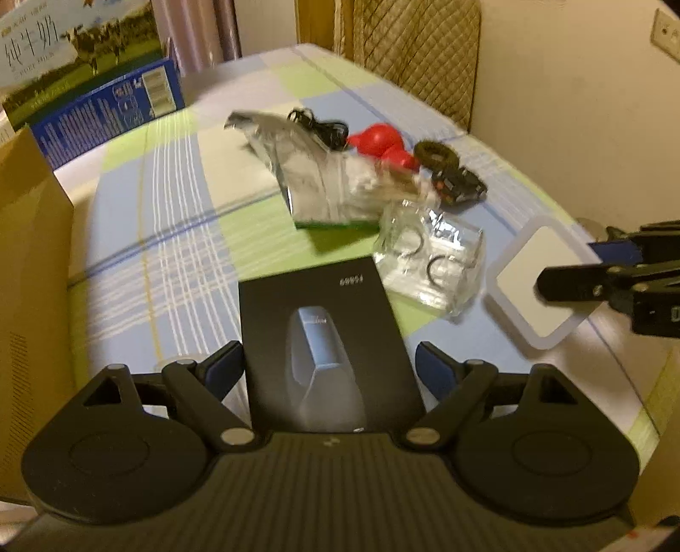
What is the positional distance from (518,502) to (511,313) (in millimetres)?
145

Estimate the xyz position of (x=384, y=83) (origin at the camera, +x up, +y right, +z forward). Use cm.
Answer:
(28.7, 8.2, 42.7)

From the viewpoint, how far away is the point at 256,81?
444 millimetres

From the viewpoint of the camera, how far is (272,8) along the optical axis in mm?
613

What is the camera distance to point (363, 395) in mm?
125

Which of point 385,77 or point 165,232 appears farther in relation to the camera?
point 385,77

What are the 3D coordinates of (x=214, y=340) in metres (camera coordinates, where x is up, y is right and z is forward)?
(-0.048, -0.078, 0.199)

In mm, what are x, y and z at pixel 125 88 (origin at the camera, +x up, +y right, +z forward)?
(258, -295, 327)

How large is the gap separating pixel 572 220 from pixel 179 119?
0.51m

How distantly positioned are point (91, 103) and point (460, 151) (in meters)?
0.50

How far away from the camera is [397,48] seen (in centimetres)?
58.0

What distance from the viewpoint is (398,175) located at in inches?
9.50

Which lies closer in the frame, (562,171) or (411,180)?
(411,180)

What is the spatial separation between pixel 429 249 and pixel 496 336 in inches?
3.05

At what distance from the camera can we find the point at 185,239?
252 mm

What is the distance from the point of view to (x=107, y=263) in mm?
239

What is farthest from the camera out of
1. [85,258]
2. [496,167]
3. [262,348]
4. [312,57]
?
[312,57]

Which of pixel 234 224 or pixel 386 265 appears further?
pixel 234 224

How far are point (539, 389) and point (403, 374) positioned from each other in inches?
2.61

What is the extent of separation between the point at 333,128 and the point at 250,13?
92.5 cm

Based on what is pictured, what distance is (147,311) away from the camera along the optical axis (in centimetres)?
21.2

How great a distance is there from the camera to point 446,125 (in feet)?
1.15

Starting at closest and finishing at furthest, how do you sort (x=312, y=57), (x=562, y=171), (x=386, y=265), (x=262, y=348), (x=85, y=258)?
(x=262, y=348) → (x=386, y=265) → (x=85, y=258) → (x=312, y=57) → (x=562, y=171)
